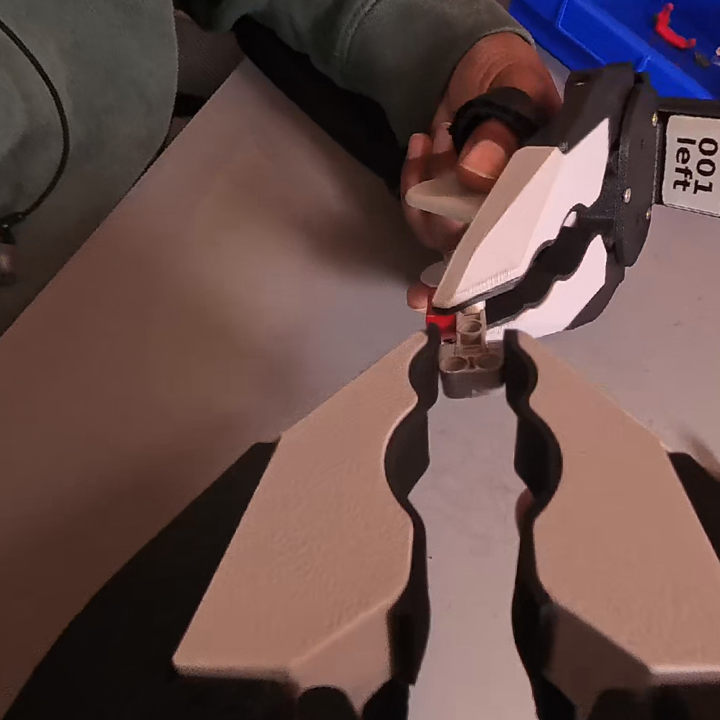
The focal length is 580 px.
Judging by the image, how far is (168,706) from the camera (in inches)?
2.49

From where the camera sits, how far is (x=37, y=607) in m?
0.177

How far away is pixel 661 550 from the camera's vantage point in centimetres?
6.9

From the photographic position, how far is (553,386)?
0.105 meters

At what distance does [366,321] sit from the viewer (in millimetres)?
259

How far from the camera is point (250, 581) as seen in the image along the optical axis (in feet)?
0.247
